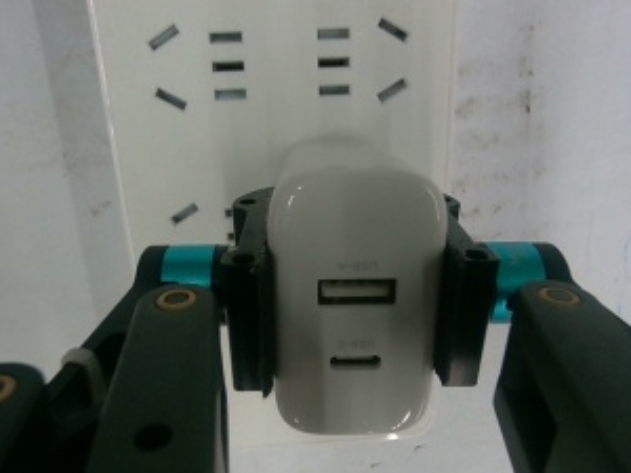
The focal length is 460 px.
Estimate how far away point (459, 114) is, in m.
0.143
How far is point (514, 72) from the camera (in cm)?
14.0
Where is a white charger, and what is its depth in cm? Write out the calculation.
Position in the image: (358, 211)
Edges: (276, 285), (438, 285)
Size in pixels = 438 - 276 = 162 px
Physical size ~ 2.8 cm
Distance = focal length * physical size / size in pixels = 460 * 2.8 / 162 = 8.0 cm
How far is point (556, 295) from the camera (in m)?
0.071
